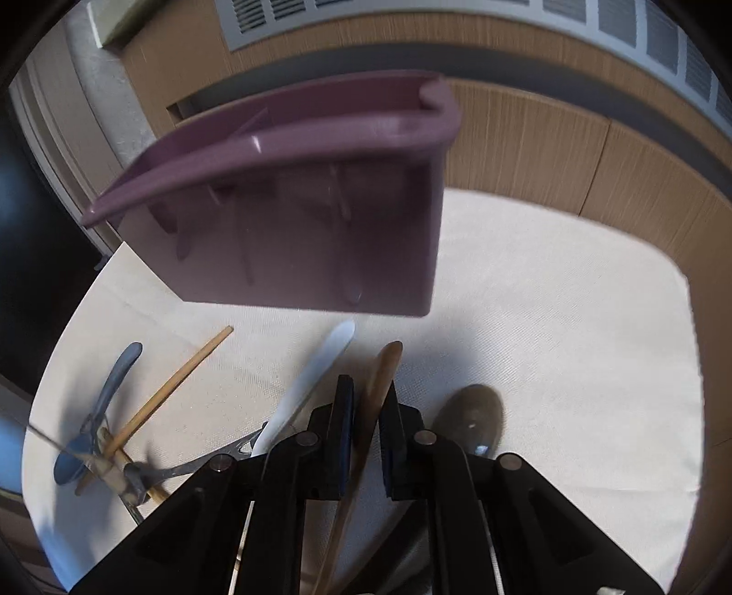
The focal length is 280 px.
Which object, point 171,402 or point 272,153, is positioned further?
point 171,402

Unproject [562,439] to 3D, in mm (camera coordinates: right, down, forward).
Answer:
(97, 63, 102)

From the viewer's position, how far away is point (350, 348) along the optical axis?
0.147 meters

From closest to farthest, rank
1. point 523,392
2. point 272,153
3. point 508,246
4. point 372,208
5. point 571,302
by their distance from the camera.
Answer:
point 272,153 < point 372,208 < point 523,392 < point 571,302 < point 508,246

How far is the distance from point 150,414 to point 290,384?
10.8cm

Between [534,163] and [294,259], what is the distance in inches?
7.43

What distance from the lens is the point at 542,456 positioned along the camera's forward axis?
0.329 ft

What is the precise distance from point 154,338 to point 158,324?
0.013 m

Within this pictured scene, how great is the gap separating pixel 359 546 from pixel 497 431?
82 millimetres

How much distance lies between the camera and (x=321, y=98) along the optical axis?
0.117 metres

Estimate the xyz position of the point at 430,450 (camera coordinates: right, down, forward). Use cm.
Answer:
(1.9, 4.1, 7.4)

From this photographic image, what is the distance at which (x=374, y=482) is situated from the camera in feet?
0.355

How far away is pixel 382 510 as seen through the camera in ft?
0.329

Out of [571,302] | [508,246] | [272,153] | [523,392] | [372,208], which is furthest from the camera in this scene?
[508,246]

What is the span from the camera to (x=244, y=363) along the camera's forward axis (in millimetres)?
151

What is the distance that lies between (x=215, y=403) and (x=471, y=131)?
0.822 ft

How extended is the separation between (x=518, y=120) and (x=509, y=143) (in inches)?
0.84

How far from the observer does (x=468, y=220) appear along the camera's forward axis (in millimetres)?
187

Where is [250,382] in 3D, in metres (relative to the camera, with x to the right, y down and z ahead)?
(-0.063, 0.040, 0.143)

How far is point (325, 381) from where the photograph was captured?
0.454 ft

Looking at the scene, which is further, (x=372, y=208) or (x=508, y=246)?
(x=508, y=246)

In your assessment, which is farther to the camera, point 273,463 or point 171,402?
point 171,402

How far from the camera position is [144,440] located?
0.128 metres
